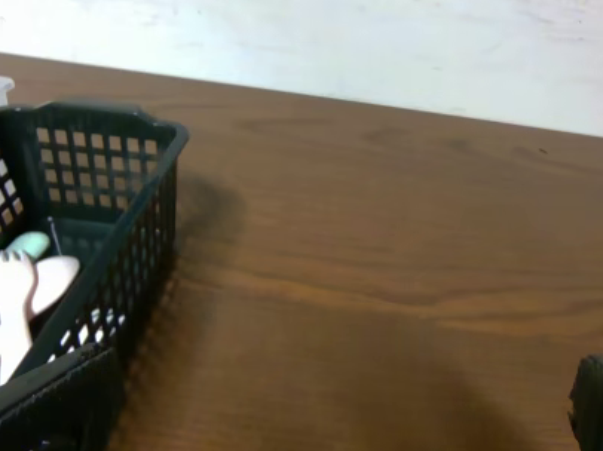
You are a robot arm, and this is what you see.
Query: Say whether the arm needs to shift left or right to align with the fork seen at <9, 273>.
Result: left
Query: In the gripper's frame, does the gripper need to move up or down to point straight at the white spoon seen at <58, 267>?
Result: In the gripper's own frame, the vertical direction toward the white spoon seen at <58, 267> is down.
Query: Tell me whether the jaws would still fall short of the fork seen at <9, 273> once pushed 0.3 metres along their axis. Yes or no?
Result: No
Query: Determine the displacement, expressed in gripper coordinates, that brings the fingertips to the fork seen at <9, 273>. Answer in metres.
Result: In the gripper's frame, the offset from the fingertips to the fork seen at <9, 273> is 0.196 metres to the left, 0.078 metres down and 0.166 metres forward.
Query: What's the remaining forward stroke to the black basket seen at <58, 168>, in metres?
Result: 0.240 metres more.
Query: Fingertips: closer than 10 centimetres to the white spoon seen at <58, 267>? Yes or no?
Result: No
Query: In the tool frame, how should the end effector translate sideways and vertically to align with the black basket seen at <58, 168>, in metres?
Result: It's 0.198 metres to the left and 0.039 metres down.
